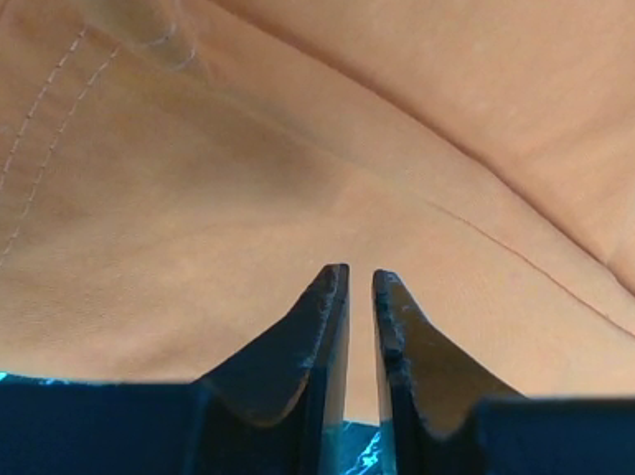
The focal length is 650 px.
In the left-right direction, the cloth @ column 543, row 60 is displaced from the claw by 4.8 cm right.
